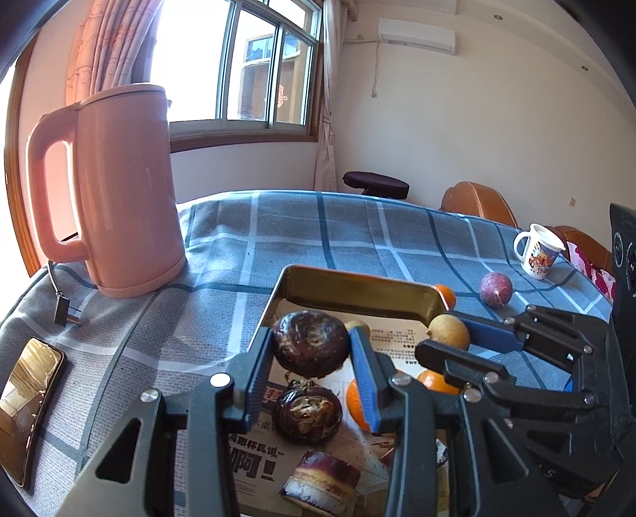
Imagine walking toward the camera from a point far beyond both objects along its line of sight. Which would you reach first, the dark wrinkled fruit seen at (310,344) or the pink kettle?
The pink kettle.
After a vertical flip (top swapped with bottom), which half of the image would the pink kettle be in, right or left?
Left.
Suppose a hand passes sideways just in front of the lens, blocking the pink kettle later than the dark wrinkled fruit seen at (310,344). From which side, right or left, did it enter?
Right.
Which of the dark wrinkled fruit seen at (310,344) or the pink kettle could the wrist camera touch with a shorter straight move?
The dark wrinkled fruit.
Which of the pink kettle or the dark wrinkled fruit seen at (310,344) sits with a smaller gap to the image's upper border?
The pink kettle.
With image rows numbered from the top starting at zero, is the row number of the dark wrinkled fruit seen at (310,344) smaller than that of the pink kettle?
No.
